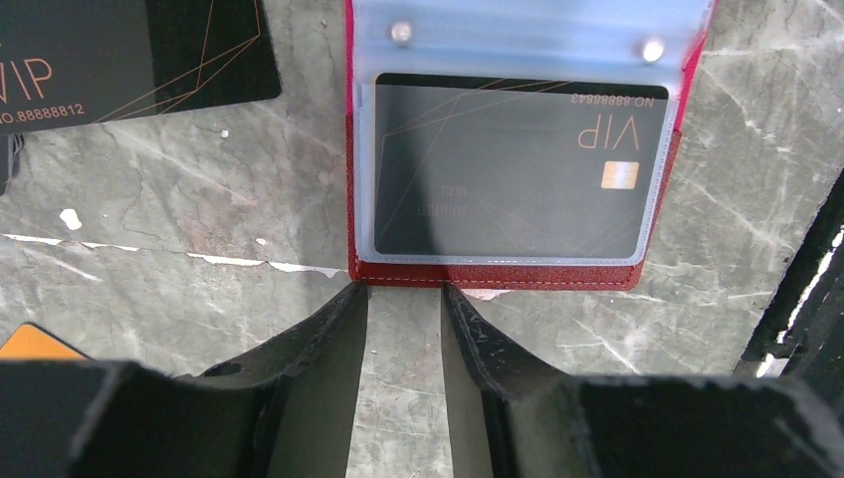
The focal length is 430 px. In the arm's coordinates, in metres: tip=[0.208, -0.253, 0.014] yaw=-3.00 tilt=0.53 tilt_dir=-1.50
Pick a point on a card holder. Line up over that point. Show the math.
Card holder: pixel (517, 100)
Spot straight below the gripper: (403, 290)
Offset right in the picture ≈ 0.032 m
Offset up in the picture ≈ 0.064 m
Picture right, in the arm's axes = (cos(yaw), sin(yaw)) = (cos(-3.00), sin(-3.00)) = (-0.990, -0.141)
Picture up, in the arm's axes = (-sin(yaw), cos(yaw)) = (0.141, -0.990)
Move = offset right * picture right + offset up * picture up = 0.032 * (-0.990, -0.141) + 0.064 * (0.141, -0.990) = (-0.023, -0.068) m
New position = tip + move = (0.208, -0.253) + (-0.023, -0.068) = (0.185, -0.321) m
Length of the move = sqrt((-0.023)^2 + (-0.068)^2) = 0.072 m
Already lined up (within 0.02 m)? 0.072 >= 0.02, so no
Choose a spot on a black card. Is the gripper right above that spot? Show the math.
Black card: pixel (517, 158)
Spot straight below the gripper: (403, 290)
Offset right in the picture ≈ 0.034 m
Offset up in the picture ≈ 0.048 m
Picture right, in the arm's axes = (cos(yaw), sin(yaw)) = (cos(-3.00), sin(-3.00)) = (-0.990, -0.141)
Picture up, in the arm's axes = (-sin(yaw), cos(yaw)) = (0.141, -0.990)
Move = offset right * picture right + offset up * picture up = 0.034 * (-0.990, -0.141) + 0.048 * (0.141, -0.990) = (-0.027, -0.052) m
New position = tip + move = (0.208, -0.253) + (-0.027, -0.052) = (0.181, -0.305) m
Length of the move = sqrt((-0.027)^2 + (-0.052)^2) = 0.059 m
Lined up (within 0.02 m)? 0.059 >= 0.02, so no
